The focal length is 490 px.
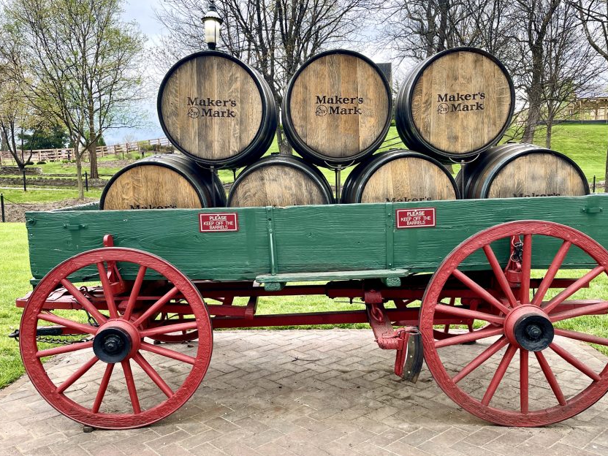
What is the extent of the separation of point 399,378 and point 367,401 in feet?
1.57

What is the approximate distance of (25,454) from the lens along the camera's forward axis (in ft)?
9.47

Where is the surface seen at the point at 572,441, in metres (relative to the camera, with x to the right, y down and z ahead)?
(1.57, 1.25, 2.75)

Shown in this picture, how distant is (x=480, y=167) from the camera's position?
336cm

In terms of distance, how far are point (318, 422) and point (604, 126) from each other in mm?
49178

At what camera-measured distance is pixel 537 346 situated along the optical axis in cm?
278

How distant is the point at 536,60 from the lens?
13.1 meters

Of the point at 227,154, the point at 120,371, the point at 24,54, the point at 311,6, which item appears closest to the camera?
the point at 227,154

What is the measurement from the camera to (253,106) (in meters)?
3.17

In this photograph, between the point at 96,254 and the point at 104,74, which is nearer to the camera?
the point at 96,254

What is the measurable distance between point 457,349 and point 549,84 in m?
11.6

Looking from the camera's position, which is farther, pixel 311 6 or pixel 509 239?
pixel 311 6

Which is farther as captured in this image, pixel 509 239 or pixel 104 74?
pixel 104 74

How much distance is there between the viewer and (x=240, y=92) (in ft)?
10.4

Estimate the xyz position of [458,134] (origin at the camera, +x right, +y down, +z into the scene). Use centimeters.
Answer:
(105, -63, 324)

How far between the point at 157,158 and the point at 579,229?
2742 mm

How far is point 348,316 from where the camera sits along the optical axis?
348 centimetres

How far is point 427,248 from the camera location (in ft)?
9.85

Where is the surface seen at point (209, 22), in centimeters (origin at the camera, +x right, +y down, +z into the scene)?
(-97, -211, 508)

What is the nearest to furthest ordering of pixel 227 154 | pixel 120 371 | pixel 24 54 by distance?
pixel 227 154 → pixel 120 371 → pixel 24 54

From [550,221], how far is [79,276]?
2.98m

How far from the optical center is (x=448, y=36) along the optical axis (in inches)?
518

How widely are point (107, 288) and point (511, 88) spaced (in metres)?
2.87
